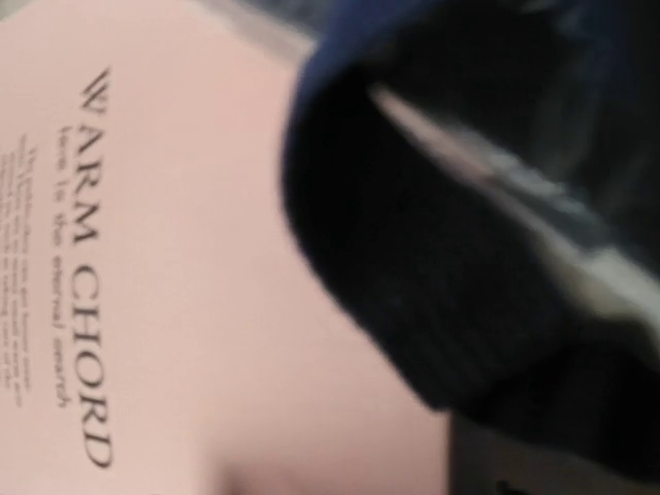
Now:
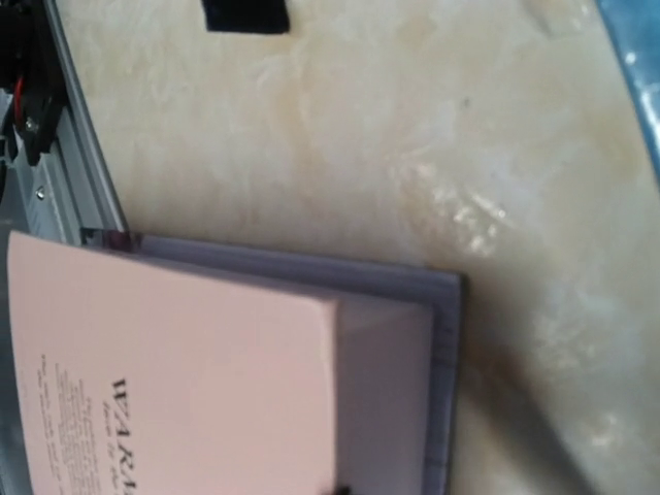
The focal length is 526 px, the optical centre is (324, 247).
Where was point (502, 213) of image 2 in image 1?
out of view
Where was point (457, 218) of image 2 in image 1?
out of view
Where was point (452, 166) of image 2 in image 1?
out of view
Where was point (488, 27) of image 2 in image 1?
out of view
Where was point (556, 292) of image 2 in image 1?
out of view
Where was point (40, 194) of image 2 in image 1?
out of view
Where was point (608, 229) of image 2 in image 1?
out of view
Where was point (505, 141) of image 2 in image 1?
out of view
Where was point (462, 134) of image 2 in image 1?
out of view
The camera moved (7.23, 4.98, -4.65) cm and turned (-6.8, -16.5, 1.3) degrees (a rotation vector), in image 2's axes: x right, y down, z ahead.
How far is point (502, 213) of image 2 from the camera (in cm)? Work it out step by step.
In image 1: out of view, so can't triangulate
Estimated depth ≈ 10.8 cm
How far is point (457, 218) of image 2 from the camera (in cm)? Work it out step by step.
In image 1: out of view, so can't triangulate
Estimated depth ≈ 11.6 cm
